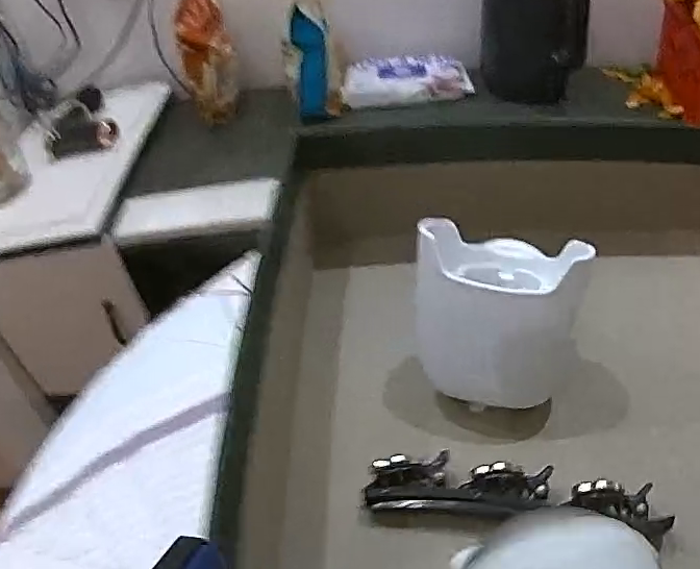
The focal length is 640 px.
Looking at this photo, what's the depth of the bedsheet at (x=106, y=496)? A rough figure will do. Use a full sentence.
From where the picture was taken, the bedsheet at (x=106, y=496) is about 21cm away.

Less than 40cm from the camera: is that where the spot at pixel (x=393, y=161) is? Return a boolean.
true

Which is nearer to us in this shot, the dark-rimmed tray at (x=252, y=506) or the black jug at (x=533, y=22)? Use a full sentence.
When the dark-rimmed tray at (x=252, y=506) and the black jug at (x=533, y=22) are compared by distance to the camera, the closer is the dark-rimmed tray.

quick q: the white eared container at (x=497, y=324) farther from cam than the spot at pixel (x=20, y=69)? Return a boolean.
false

is the spot at pixel (x=111, y=458) behind the spot at pixel (x=251, y=148) depth-wise
Return a boolean.
false

does the spot at pixel (x=182, y=112) sit closer to the lens than the spot at pixel (x=316, y=174) does
Return a boolean.
false

